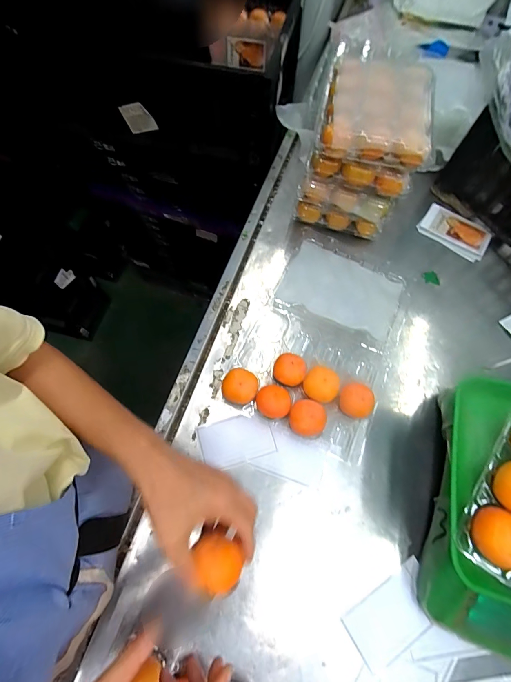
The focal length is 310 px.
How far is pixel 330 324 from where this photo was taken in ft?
1.681

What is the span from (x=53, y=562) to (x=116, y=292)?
1377 millimetres

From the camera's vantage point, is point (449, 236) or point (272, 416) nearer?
point (272, 416)

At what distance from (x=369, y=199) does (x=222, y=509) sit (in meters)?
0.503

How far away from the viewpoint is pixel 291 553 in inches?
16.16

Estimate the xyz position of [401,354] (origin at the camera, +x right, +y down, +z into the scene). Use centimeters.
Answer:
(23.3, 2.1, 50.1)

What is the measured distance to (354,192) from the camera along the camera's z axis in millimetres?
520

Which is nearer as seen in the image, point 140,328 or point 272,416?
point 272,416

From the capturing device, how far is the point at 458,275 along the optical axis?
69.1cm

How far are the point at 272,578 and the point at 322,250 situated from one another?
1.673ft

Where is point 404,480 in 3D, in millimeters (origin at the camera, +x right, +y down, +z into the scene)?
(208, 195, 439)

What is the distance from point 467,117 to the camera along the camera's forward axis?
601 mm

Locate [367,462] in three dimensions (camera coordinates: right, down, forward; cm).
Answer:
(16.0, 17.2, 44.8)

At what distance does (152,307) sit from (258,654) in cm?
133.1

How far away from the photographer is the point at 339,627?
380 millimetres

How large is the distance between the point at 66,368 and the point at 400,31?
3.713 feet

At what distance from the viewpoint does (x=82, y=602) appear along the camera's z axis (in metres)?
0.291

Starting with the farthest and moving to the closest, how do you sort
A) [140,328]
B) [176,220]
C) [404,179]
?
[140,328], [176,220], [404,179]

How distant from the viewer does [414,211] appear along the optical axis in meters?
0.662

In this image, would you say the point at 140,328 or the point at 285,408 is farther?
the point at 140,328

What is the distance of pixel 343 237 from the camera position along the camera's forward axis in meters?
0.595

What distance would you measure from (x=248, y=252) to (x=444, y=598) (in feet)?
1.819

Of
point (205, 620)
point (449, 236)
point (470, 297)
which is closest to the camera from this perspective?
point (205, 620)
